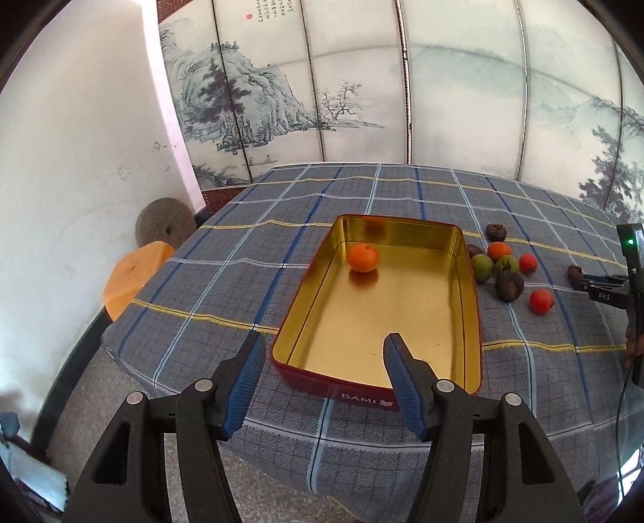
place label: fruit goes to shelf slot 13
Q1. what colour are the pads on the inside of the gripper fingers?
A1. The finger pads are blue.

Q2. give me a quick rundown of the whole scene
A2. A table with a plaid cloth holds a shallow open box with one orange fruit inside, and a group of small round fruits sits to its right. Black gripper fingers come in from the bottom edge, and another dark device is at the right. Behind the table is a folding panel painted with mountains and trees.

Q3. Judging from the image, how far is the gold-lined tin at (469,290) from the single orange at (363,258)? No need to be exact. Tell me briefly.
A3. roughly 13 centimeters

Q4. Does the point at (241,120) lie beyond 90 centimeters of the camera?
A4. yes

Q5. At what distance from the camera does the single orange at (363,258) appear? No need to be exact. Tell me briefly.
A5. 30 centimeters.

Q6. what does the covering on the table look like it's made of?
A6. Woven fabric

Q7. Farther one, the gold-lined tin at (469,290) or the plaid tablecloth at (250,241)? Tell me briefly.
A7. Farther: the plaid tablecloth

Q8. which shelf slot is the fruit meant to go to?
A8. Slot 13

